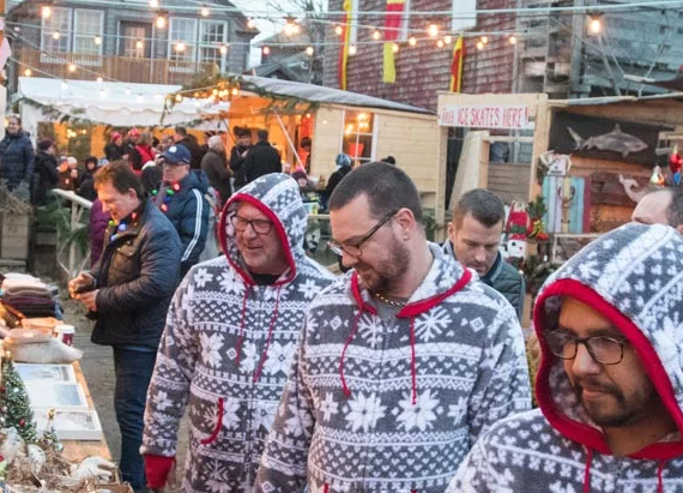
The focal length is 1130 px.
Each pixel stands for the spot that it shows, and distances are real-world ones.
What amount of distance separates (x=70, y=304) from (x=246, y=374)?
1061cm

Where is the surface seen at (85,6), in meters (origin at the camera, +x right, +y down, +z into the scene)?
(-9.64, -8.94, 43.12)

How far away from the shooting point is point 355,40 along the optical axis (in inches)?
1103

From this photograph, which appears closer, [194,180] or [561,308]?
[561,308]

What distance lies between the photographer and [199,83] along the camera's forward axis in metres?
23.0

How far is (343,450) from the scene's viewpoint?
3003 mm

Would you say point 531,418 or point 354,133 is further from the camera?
point 354,133

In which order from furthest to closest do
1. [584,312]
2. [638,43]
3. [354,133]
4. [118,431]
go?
[354,133] > [638,43] > [118,431] > [584,312]

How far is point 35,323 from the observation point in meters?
7.93

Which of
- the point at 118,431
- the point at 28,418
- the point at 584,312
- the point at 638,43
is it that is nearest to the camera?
the point at 584,312

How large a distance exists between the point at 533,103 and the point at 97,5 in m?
27.9

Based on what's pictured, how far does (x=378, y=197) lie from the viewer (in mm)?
3016

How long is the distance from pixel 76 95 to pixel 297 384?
19.6 meters

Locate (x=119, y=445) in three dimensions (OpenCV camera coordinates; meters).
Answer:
(-1.65, 1.47, 8.21)

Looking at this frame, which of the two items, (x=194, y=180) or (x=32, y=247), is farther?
(x=32, y=247)

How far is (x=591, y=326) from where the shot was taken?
1.90 meters

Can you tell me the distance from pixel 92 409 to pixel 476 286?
301 centimetres

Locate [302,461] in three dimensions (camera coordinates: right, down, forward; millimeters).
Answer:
(-113, 624, 3256)

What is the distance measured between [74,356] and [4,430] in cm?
237

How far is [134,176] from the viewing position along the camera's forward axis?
701 cm

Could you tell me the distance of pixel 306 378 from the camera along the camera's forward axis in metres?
3.16

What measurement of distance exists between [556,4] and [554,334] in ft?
60.1

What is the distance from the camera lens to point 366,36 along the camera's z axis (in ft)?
91.2
